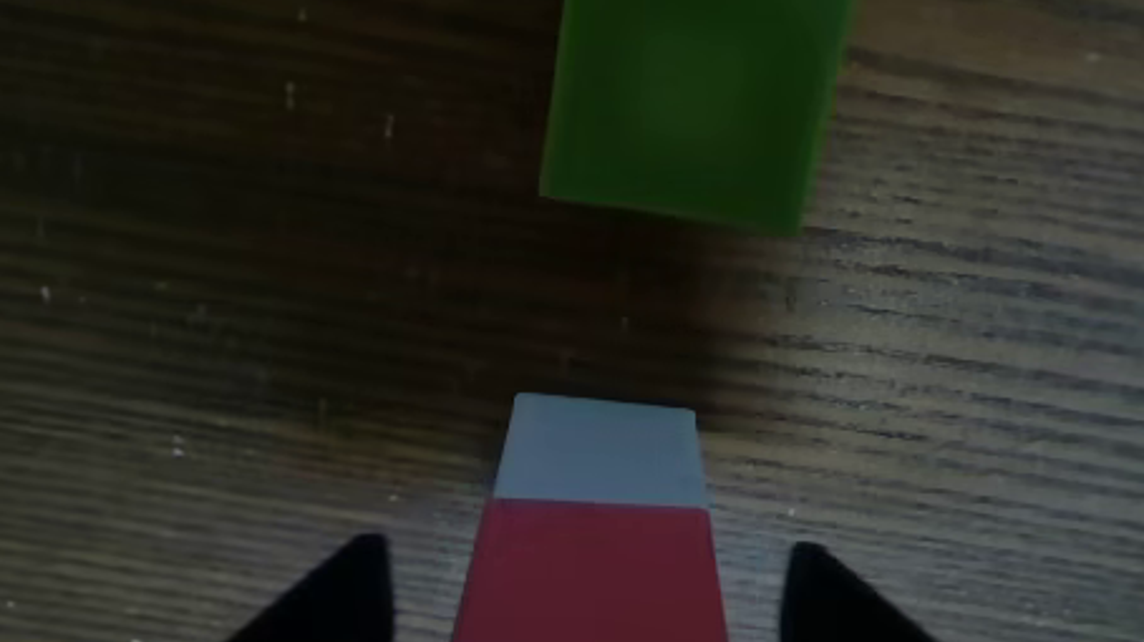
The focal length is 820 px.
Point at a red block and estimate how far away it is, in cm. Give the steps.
Position in the image: (590, 638)
Edges: (457, 619), (724, 619)
Apparent span = 724 - 457 = 267 px
Real span ≈ 2.4 cm
Depth = focal length × real span / apparent span = 820 × 2.4 / 267 = 7.4 cm
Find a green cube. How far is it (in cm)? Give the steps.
Position in the image: (704, 18)
Edges: (557, 55), (833, 99)
Apparent span = √((833 - 557)² + (99 - 55)²) = 279 px
Real span ≈ 2.6 cm
Depth = focal length × real span / apparent span = 820 × 2.6 / 279 = 7.6 cm
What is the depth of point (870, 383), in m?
0.12
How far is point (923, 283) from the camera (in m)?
0.11
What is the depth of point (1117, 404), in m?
0.11
